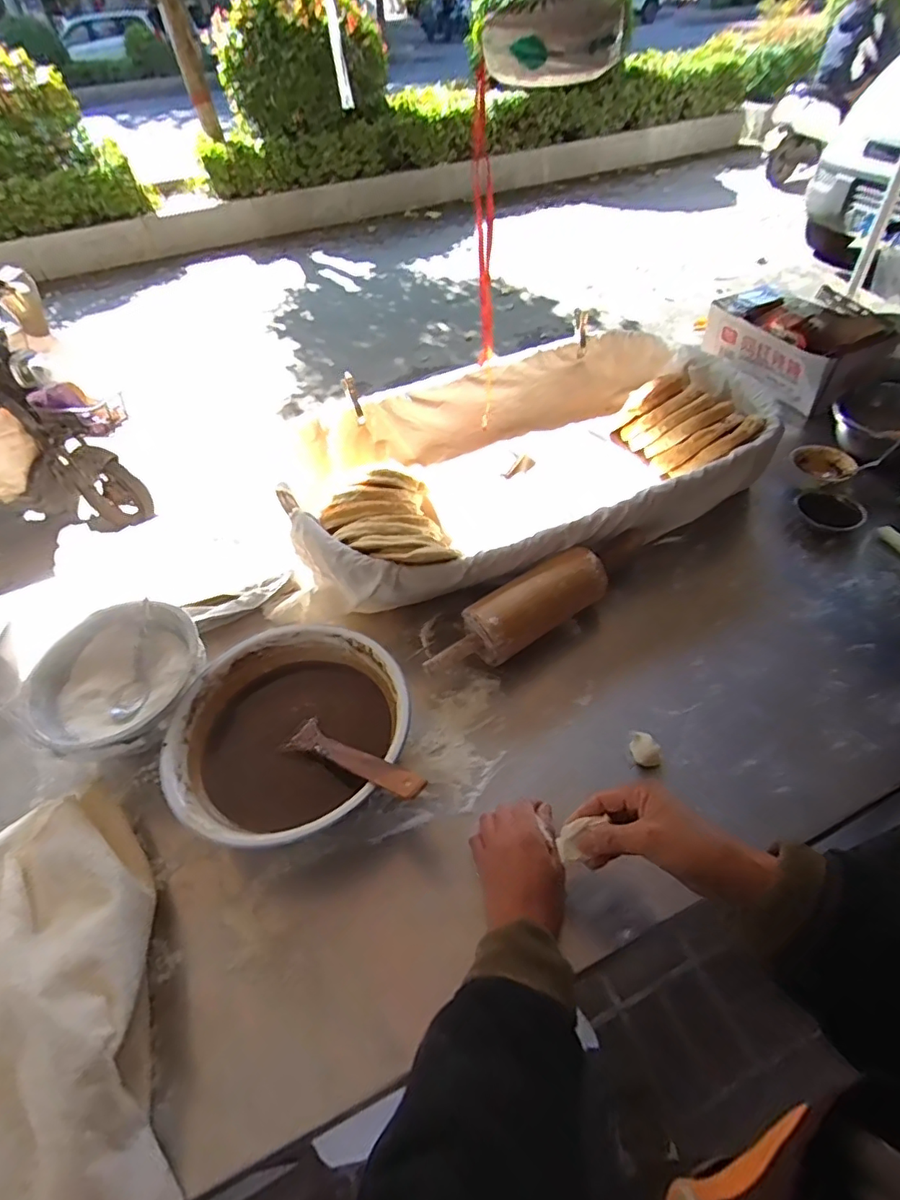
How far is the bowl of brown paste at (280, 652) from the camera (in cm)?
61.6
